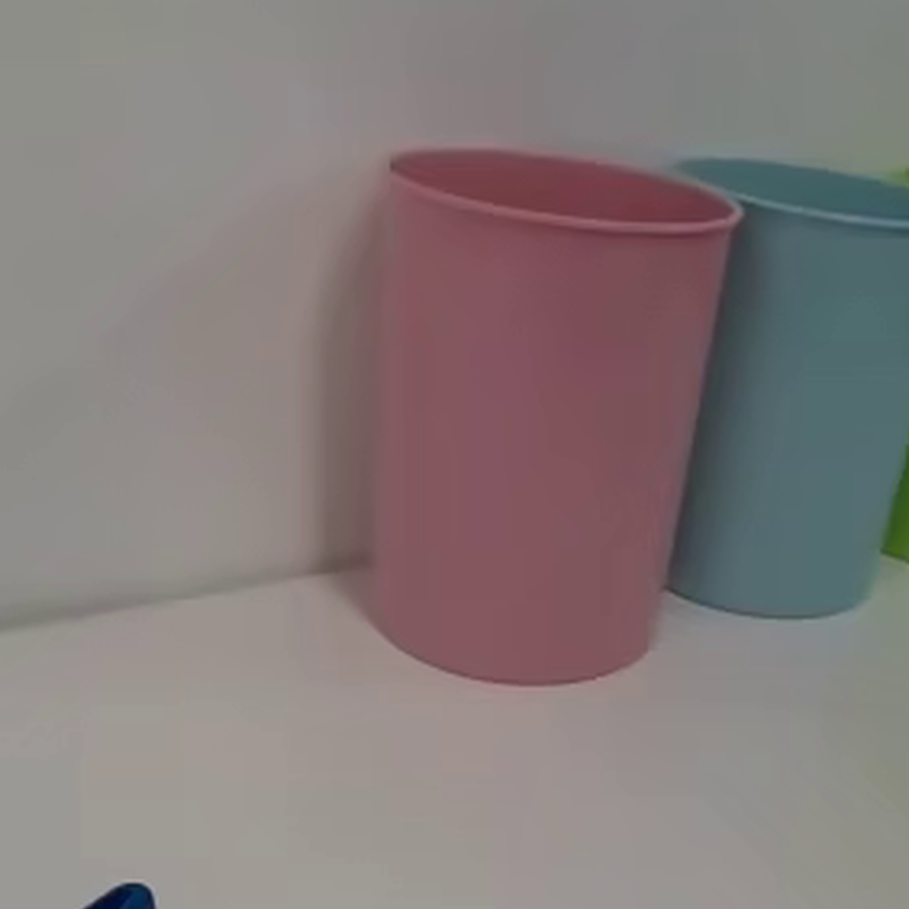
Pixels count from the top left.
<question>Quick check: width of the pink bin seen at (536, 378)? Round it.</question>
<answer>About 14 cm</answer>
<question>Measure the pink bin seen at (536, 378) for me, longest side. Round it.</question>
<answer>About 25 cm</answer>
<question>what depth is the light blue bin seen at (826, 330) at
Round it.</question>
<answer>About 59 cm</answer>
